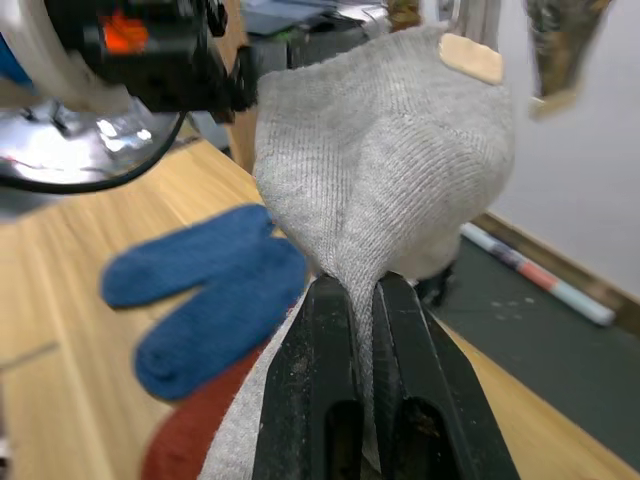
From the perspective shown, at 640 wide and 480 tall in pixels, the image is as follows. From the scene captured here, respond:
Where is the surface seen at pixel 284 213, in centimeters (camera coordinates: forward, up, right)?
(10.4, 0.6, -1.0)

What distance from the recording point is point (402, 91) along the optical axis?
0.104 metres

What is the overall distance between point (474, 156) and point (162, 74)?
91mm

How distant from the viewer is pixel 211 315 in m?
0.316

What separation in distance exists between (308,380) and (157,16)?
0.105m

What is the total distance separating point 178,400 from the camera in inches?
10.60

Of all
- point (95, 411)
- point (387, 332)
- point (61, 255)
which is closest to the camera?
point (387, 332)

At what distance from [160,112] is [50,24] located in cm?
3.6

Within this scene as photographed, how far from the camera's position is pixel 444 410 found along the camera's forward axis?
0.187ft

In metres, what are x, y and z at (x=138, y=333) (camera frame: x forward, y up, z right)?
(0.320, -0.080, -0.151)

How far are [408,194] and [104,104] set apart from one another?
110mm

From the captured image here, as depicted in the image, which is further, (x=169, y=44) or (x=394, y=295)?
(x=169, y=44)

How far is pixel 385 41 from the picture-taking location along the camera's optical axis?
11.3 cm

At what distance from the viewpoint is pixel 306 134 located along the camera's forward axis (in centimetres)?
10.9

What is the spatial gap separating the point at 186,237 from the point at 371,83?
33.0 cm

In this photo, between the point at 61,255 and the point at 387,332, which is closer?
the point at 387,332

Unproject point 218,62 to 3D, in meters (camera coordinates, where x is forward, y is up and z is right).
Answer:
(0.119, 0.054, -0.031)

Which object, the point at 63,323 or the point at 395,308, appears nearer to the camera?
the point at 395,308

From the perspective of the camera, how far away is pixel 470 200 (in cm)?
9.6

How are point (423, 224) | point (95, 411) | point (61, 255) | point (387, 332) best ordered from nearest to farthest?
point (387, 332), point (423, 224), point (95, 411), point (61, 255)

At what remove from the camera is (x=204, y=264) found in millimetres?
366

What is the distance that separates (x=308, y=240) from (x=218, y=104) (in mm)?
59

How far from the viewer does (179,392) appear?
0.883 ft
